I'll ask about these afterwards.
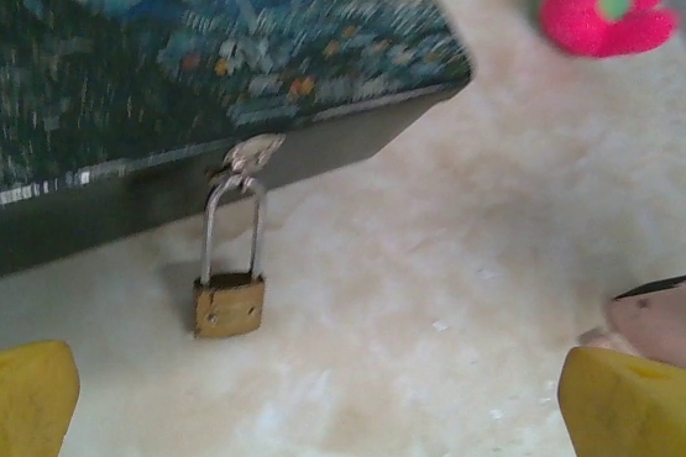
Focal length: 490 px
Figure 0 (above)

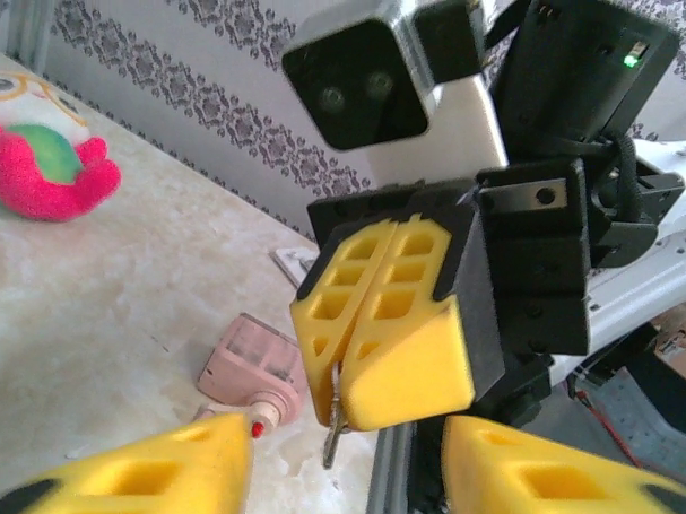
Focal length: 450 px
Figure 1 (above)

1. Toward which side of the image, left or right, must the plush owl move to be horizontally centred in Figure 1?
right
